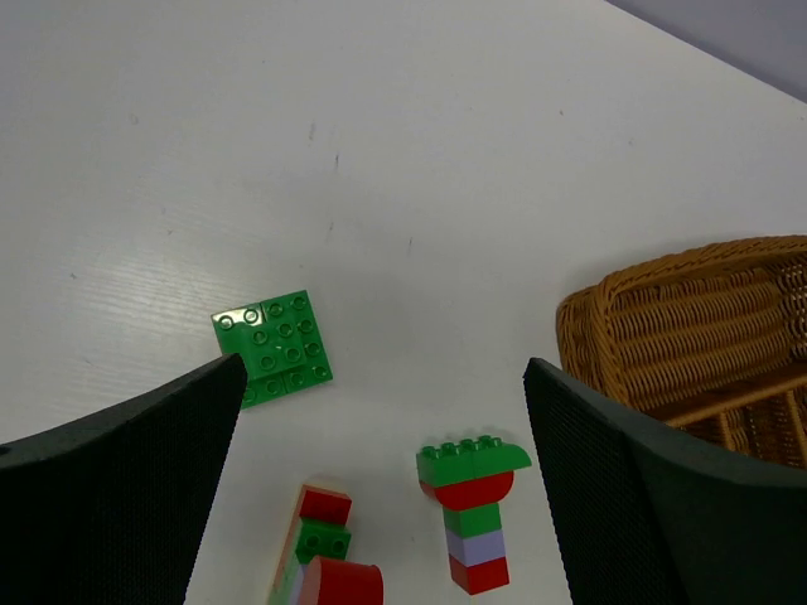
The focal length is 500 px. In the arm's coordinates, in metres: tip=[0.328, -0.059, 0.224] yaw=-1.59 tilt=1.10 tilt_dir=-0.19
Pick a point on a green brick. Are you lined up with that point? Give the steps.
Green brick: at (474, 522)
Spot straight below the gripper: (302, 382)
Error right in the picture ~ 0.125 m
Error up in the picture ~ -0.095 m
Picture right, in the arm's axes = (cos(yaw), sin(yaw)) = (cos(-1.59), sin(-1.59)) = (-0.019, -1.000)
Picture up, in the arm's axes = (-sin(yaw), cos(yaw)) = (1.000, -0.019)
Move = error right * picture right + error up * picture up = 0.125 * (-0.019, -1.000) + (-0.095) * (1.000, -0.019) = (-0.097, -0.123) m
New position = tip + move = (0.328, -0.059) + (-0.097, -0.123) = (0.231, -0.182) m
Distance to move = sqrt((-0.097)**2 + (-0.123)**2) = 0.157 m
Lined up (within 0.02 m)? 0.157 >= 0.02, so no
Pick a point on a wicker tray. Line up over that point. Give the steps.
Wicker tray: at (696, 333)
Spot straight below the gripper: (302, 382)
Error right in the picture ~ 0.368 m
Error up in the picture ~ 0.056 m
Picture right, in the arm's axes = (cos(yaw), sin(yaw)) = (cos(-1.59), sin(-1.59)) = (-0.019, -1.000)
Picture up, in the arm's axes = (-sin(yaw), cos(yaw)) = (1.000, -0.019)
Move = error right * picture right + error up * picture up = 0.368 * (-0.019, -1.000) + 0.056 * (1.000, -0.019) = (0.049, -0.369) m
New position = tip + move = (0.328, -0.059) + (0.049, -0.369) = (0.377, -0.428) m
Distance to move = sqrt(0.049**2 + (-0.369)**2) = 0.372 m
Already lined up (within 0.02 m)? 0.372 >= 0.02, so no
